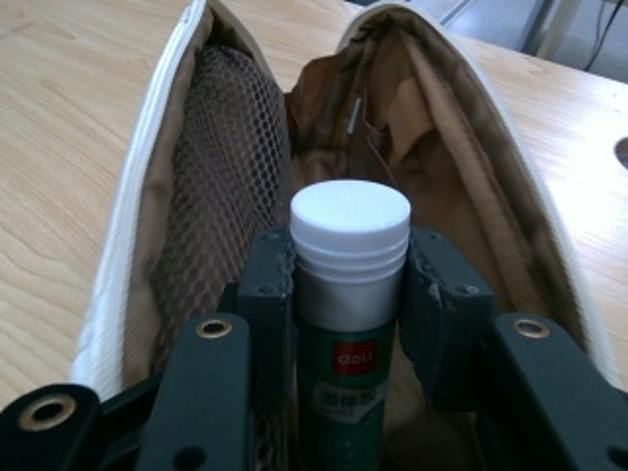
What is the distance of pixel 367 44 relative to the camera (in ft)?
0.601

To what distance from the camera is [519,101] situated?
0.301m

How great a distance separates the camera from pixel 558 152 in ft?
0.874

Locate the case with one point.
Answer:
(220, 197)

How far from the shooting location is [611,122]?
0.286 m

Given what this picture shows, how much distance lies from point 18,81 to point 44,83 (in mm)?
19

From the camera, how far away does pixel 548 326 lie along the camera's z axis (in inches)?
2.81

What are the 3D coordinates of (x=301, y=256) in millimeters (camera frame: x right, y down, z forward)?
(-3, 4, 90)

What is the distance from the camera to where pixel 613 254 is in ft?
0.712

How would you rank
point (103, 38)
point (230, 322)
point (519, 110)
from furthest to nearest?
point (103, 38)
point (519, 110)
point (230, 322)

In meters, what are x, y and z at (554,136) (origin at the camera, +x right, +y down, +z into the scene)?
(0.156, -0.064, 0.276)

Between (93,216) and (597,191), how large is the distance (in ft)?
0.928

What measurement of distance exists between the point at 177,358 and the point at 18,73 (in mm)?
351

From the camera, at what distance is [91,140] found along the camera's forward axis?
0.267m

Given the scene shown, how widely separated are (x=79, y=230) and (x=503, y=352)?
8.57 inches

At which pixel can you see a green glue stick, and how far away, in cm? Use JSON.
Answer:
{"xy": [348, 324], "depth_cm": 9.0}

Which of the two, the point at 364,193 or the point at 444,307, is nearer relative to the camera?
the point at 444,307

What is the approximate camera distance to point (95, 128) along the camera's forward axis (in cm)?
27.5

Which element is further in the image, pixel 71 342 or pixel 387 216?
pixel 71 342
